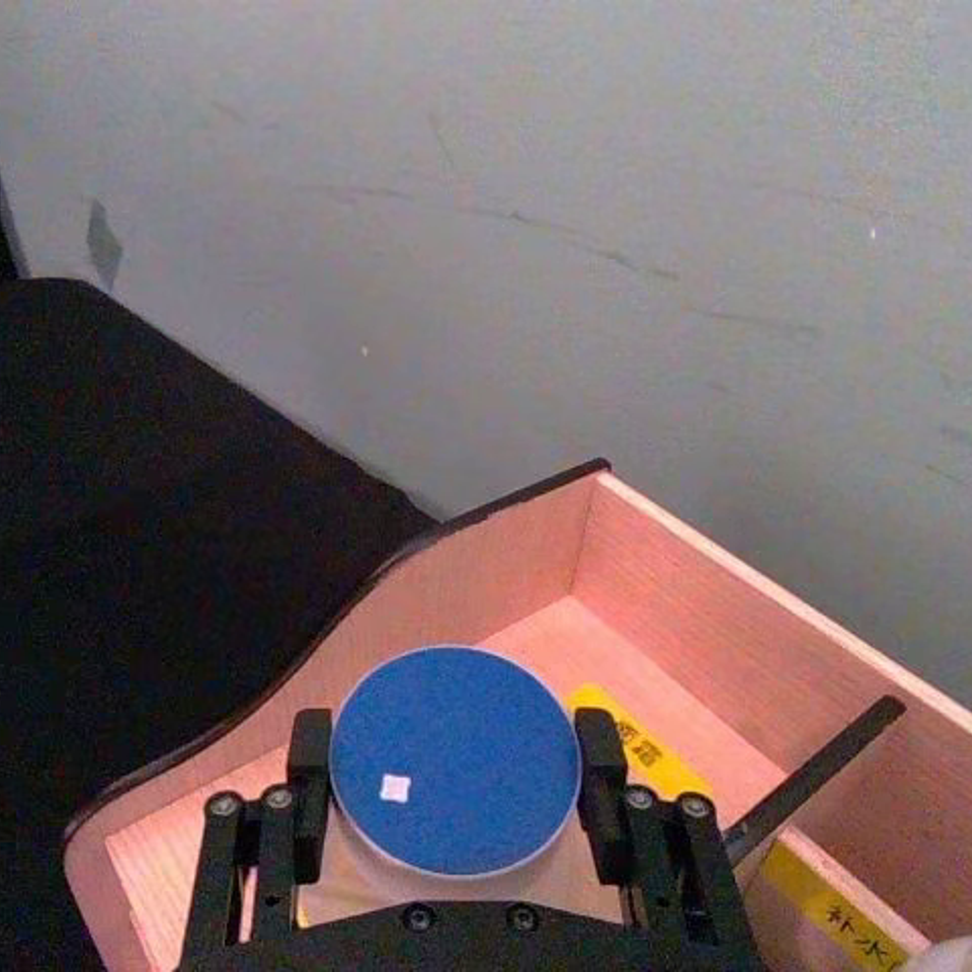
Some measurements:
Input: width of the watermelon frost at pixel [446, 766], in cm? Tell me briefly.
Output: Roughly 4.6 cm.
